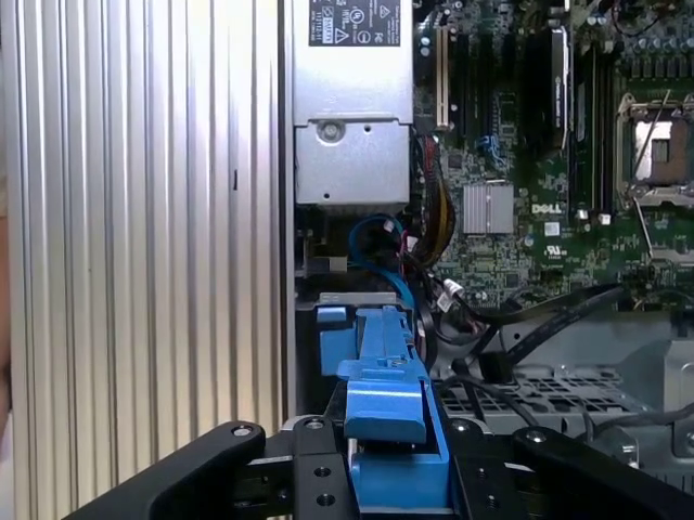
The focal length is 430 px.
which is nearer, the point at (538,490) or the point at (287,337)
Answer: point at (538,490)
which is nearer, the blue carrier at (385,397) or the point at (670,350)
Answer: blue carrier at (385,397)
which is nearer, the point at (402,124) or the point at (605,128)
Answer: point at (402,124)
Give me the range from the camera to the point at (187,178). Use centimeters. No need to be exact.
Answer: 40
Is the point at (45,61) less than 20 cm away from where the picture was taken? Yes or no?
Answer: No.
